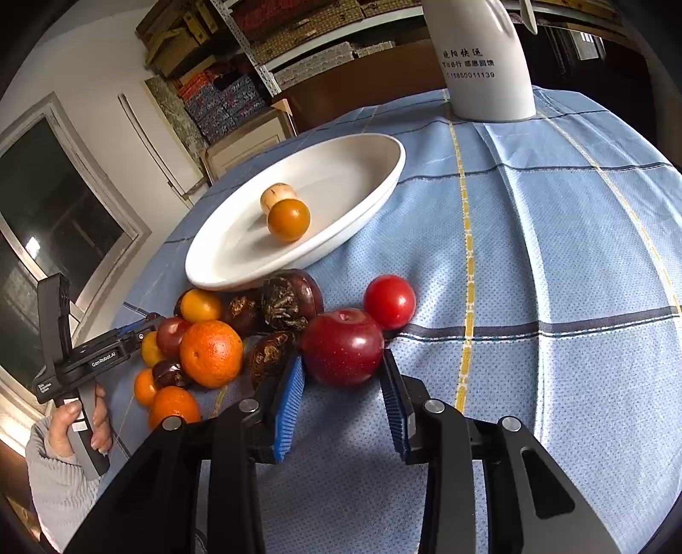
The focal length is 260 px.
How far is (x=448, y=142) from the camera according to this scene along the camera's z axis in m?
0.264

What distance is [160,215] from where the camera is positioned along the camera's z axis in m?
1.140

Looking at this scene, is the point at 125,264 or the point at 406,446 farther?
the point at 125,264

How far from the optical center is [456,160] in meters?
0.229

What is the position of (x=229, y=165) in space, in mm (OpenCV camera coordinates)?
(-640, -698, 1259)

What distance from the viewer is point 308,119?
1.053 metres

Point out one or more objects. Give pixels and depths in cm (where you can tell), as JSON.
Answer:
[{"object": "red apple", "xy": [343, 346], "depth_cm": 10.6}, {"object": "white jug", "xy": [486, 64]}]

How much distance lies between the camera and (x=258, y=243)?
0.259m

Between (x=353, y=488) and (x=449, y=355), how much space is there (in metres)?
0.079

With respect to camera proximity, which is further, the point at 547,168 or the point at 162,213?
the point at 162,213

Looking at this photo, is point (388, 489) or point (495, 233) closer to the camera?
point (388, 489)

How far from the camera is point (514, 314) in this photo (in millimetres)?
116

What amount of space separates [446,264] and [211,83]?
165.4cm

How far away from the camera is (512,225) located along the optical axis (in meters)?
0.150

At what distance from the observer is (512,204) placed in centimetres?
16.1

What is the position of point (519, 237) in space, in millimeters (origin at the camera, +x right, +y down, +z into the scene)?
(116, -35, 141)

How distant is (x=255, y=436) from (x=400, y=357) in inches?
3.31

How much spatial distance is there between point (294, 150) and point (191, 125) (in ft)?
4.356
